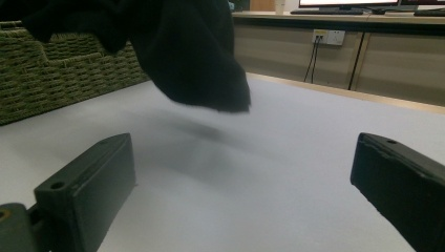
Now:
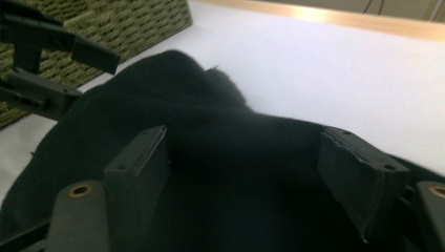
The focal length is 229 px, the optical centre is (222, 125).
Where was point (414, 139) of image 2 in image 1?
[300, 125]
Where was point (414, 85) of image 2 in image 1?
[304, 103]
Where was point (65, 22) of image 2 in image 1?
[78, 57]
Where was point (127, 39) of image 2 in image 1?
[118, 75]
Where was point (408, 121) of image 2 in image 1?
[298, 118]
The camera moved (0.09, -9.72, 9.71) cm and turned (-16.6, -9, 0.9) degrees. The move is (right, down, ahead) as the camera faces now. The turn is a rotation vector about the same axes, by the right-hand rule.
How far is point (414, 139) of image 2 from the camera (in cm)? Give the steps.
Same point in image 1: (300, 125)
Lens distortion: small
Without the rotation = (300, 125) rotated by (16.6, 9, -0.9) degrees = (347, 52)
Shift in y = 52 - 139 = -87 px
Pixels from centre = 52 - 125 = -73 px
Depth = (focal length * move down - pixels from centre * move ahead) / shift = (229 * (-9.72) - (-73) * 9.71) / (-87) = (-2225.88 - (-708.83)) / (-87) = -1517.05 / (-87) = 17.4 cm
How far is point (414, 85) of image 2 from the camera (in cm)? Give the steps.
Same point in image 1: (304, 103)
Lens distortion: small
Without the rotation = (304, 103) rotated by (16.6, 9, -0.9) degrees = (355, 25)
Shift in y = 25 - 85 = -60 px
Pixels from centre = 25 - 125 = -100 px
Depth = (focal length * move down - pixels from centre * move ahead) / shift = (229 * (-9.72) - (-100) * 9.71) / (-60) = (-2225.88 - (-971)) / (-60) = -1254.88 / (-60) = 20.9 cm
